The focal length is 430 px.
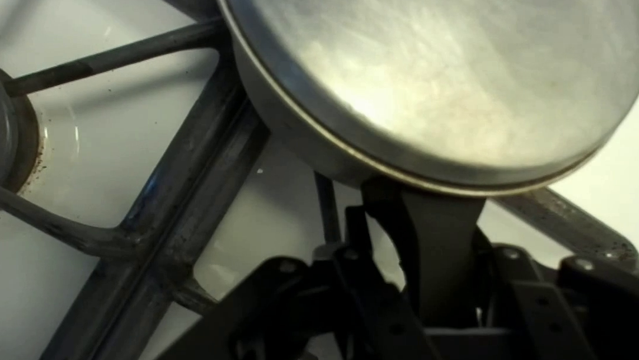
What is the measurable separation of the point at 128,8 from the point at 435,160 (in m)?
0.204

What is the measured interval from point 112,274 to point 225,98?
96mm

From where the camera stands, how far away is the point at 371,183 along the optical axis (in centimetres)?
11.5

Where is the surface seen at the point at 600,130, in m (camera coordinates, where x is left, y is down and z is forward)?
(-0.070, -0.012, 0.105)

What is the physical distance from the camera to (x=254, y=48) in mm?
97

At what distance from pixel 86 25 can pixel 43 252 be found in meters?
0.121

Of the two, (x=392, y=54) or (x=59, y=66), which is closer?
(x=392, y=54)

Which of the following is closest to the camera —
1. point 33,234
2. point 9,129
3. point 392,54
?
point 392,54

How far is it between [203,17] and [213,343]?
0.570 ft

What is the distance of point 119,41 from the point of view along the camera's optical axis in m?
0.233

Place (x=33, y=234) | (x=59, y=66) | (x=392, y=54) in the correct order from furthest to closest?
1. (x=33, y=234)
2. (x=59, y=66)
3. (x=392, y=54)

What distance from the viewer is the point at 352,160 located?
0.104 m

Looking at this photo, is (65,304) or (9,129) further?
(65,304)

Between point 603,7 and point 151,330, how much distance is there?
0.212 m

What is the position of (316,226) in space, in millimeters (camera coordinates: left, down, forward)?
(1, 26, 243)

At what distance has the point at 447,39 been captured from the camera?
0.098 m

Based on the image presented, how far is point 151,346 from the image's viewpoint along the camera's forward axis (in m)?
0.230

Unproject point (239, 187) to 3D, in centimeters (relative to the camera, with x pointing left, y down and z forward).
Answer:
(3.9, 0.4, 21.1)

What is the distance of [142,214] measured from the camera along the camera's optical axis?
7.94 inches

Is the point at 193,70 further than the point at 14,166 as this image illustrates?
Yes

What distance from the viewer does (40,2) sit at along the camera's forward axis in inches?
9.01

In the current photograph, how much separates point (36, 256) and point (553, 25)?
249 mm

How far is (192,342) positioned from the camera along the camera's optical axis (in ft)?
0.300
